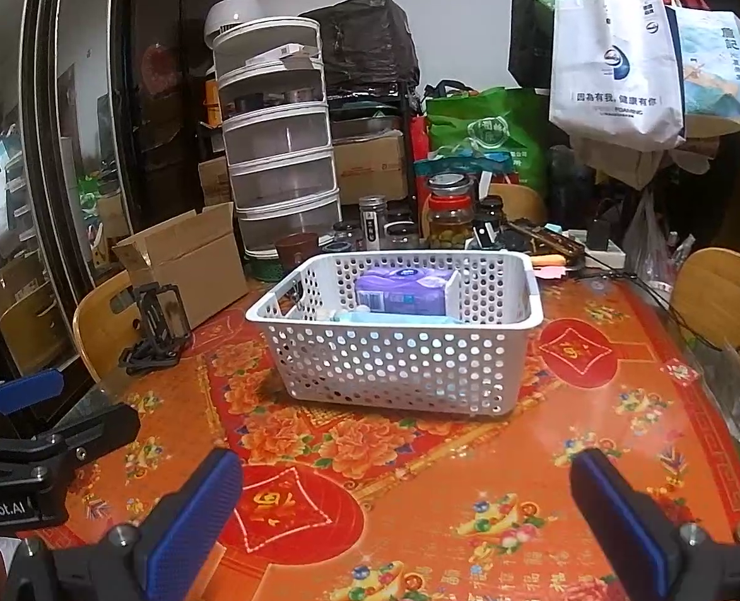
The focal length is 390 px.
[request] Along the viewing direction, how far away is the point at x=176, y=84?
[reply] About 118.6 centimeters.
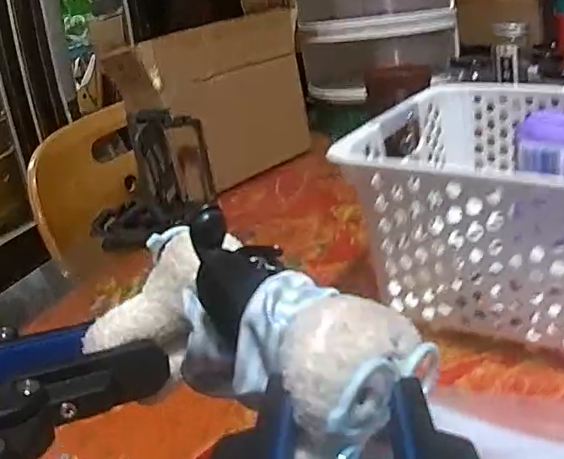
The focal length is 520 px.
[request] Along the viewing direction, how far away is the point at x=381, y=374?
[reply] About 11.3 centimeters.
